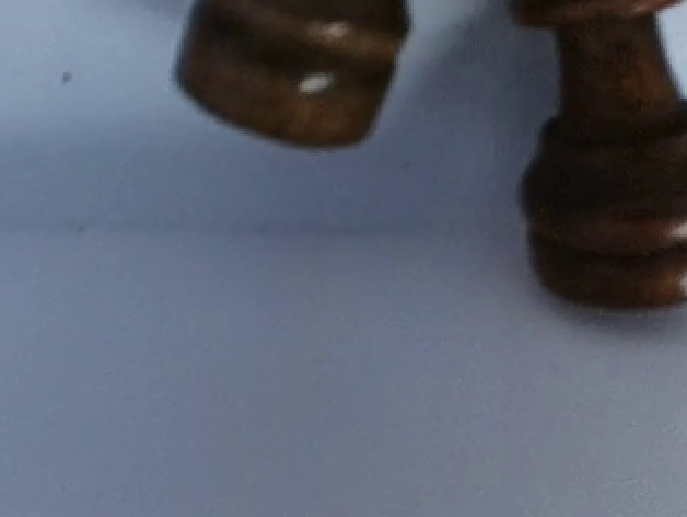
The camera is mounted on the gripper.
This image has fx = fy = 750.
What's the range from the camera to point (132, 167)? Give it in cm. A rough figure will do. Leave out the unit. 6
Tell me the distance from the camera to point (171, 115). Give it in cm. A rough figure will do. Leave out the unit. 5
Let me check the distance from point (29, 239) to point (132, 167). Give it in cm. A rough figure will do. Leave out the unit. 1
Check: point (250, 239) nearer than 10 centimetres to camera? Reply YES or NO. YES
Tell me how far into the scene point (162, 161) sits, measured from the camera. Give it in cm. A rough figure will do. Leave out the unit. 6
What is the depth value of point (373, 250)? Give it in cm. A rough figure will do. Leave out the unit. 6
